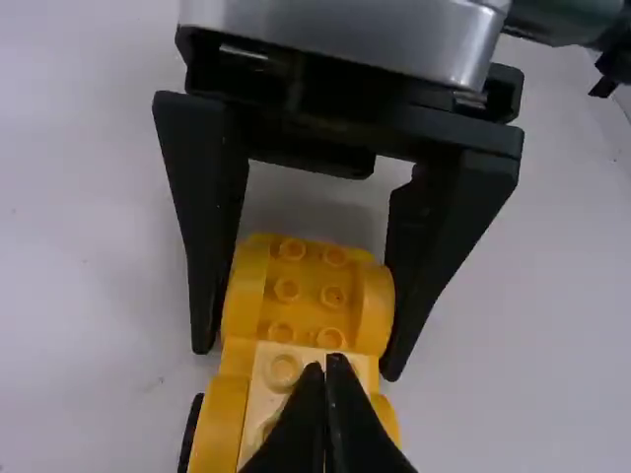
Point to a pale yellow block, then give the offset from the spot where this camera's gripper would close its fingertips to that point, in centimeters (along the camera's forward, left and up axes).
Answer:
(281,368), offset (0.9, 1.2, 0.0)

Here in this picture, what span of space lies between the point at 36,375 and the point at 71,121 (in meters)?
0.114

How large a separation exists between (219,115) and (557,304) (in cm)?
17.6

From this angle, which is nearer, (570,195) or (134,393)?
(134,393)

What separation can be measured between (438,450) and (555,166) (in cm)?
19.7

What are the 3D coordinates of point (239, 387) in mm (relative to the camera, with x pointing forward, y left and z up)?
(104, 23, -40)

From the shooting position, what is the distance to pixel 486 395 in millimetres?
151

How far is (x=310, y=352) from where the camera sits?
106 mm

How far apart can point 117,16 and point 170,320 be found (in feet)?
0.629

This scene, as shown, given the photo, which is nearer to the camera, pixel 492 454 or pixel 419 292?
pixel 419 292

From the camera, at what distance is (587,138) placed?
27.2cm

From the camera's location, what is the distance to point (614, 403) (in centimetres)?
16.3

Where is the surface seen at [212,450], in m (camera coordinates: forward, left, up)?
(0.092, 0.027, -0.051)

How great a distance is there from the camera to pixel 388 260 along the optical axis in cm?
15.1

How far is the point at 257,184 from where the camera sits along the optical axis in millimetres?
181

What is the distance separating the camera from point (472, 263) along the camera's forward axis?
7.31 inches

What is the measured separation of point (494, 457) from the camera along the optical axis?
139mm

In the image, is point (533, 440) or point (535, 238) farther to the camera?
point (535, 238)
